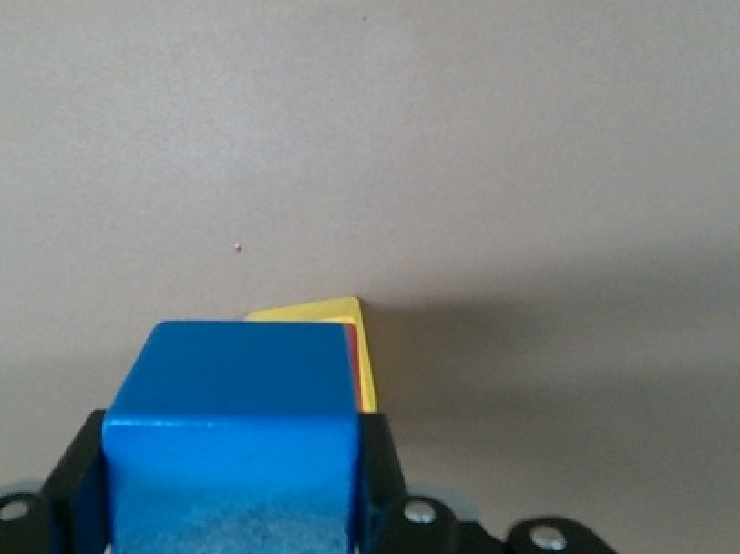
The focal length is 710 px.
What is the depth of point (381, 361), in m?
0.308
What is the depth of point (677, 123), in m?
0.290
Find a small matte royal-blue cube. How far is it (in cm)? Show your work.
Pixel: (230, 430)
Endpoints: (110, 476), (354, 476)
Size in the image = 354 - 110 = 244 px
Physical size ~ 4.7 cm
Depth = focal length * physical size / size in the image = 710 * 4.7 / 244 = 13.7 cm
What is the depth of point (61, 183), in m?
0.324
